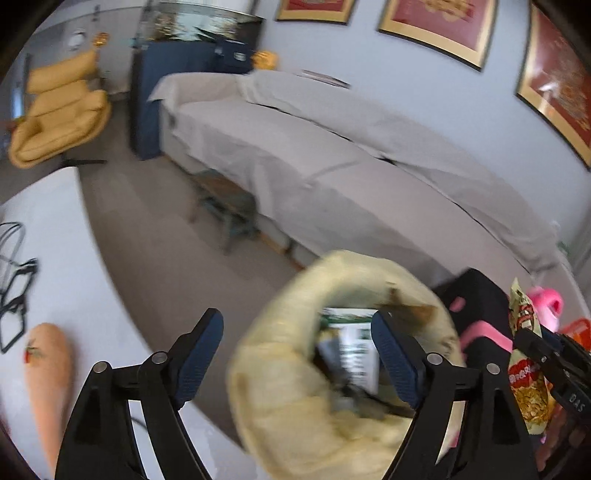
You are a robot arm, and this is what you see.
Prompt: How far away from the viewer does the surface at 215,276 sit? [inches]
Response: 32.1

Prompt: How far away from the viewer does the surface at 354,308 sit? [inches]
Response: 10.1

Prompt: How far away from the viewer does the surface at 355,435 sit? [inches]
Response: 4.7

Prompt: How far away from the viewer does the surface at 220,372 sit? [inches]
Response: 23.2

Prompt: How far away from the viewer does the surface at 392,358 sit? [inches]
Response: 3.3

Prompt: How far away from the viewer does the surface at 136,150 sit? [inches]
Response: 49.3

